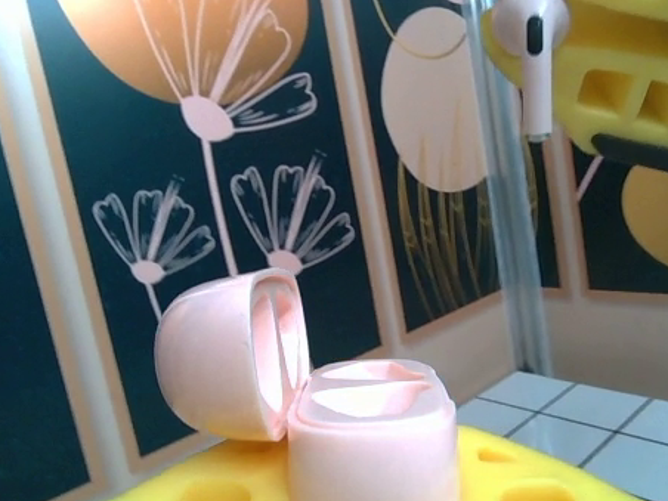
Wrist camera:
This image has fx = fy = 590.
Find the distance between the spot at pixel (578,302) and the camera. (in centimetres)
82 centimetres

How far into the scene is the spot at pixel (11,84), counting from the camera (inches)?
19 inches

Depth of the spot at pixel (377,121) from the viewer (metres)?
0.72 metres

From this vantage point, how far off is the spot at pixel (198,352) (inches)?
3 inches

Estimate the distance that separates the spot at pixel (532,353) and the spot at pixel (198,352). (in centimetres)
88 centimetres

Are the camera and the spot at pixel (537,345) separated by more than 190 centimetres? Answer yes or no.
no

